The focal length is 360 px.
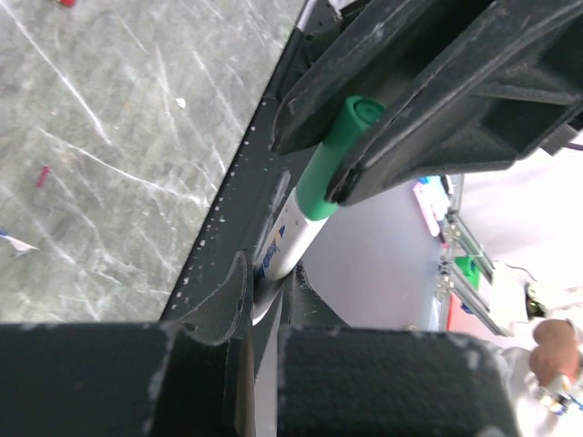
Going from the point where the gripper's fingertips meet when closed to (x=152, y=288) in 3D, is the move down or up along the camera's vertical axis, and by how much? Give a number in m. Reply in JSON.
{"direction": "down", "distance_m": 0.040}

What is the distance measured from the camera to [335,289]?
471 mm

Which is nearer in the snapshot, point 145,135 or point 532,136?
point 532,136

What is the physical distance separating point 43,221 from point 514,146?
28.3 cm

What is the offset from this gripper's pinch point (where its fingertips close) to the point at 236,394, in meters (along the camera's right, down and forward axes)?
(-0.004, 0.014, -0.085)

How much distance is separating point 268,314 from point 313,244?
0.110 m

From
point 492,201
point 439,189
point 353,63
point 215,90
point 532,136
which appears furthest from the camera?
point 492,201

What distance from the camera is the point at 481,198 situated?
4.191ft

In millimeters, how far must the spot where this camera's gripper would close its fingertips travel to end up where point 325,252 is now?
319

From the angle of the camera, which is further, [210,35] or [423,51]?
[210,35]

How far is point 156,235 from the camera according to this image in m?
0.308

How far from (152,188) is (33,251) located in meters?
0.100

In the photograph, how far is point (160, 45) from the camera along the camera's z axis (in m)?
0.325

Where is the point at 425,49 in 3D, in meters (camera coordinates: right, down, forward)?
(0.028, -0.036, 0.074)

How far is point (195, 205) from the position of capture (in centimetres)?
33.8

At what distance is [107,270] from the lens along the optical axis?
0.278m

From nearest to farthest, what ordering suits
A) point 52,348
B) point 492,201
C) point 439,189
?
point 52,348 < point 439,189 < point 492,201

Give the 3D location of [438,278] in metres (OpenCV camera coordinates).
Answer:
(0.295, 0.114, 0.707)

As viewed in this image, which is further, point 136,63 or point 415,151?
point 136,63

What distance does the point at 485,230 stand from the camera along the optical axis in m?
1.412

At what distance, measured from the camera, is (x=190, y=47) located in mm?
348

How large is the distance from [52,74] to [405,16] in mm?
288

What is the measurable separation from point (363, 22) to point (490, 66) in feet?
0.078

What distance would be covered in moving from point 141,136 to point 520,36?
0.986 ft

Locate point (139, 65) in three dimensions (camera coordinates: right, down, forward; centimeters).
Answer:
(-13.2, -13.7, 31.0)

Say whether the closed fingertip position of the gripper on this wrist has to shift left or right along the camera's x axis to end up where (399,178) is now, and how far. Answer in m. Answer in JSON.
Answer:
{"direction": "right", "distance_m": 0.031}

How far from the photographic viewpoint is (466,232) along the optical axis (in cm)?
79.3
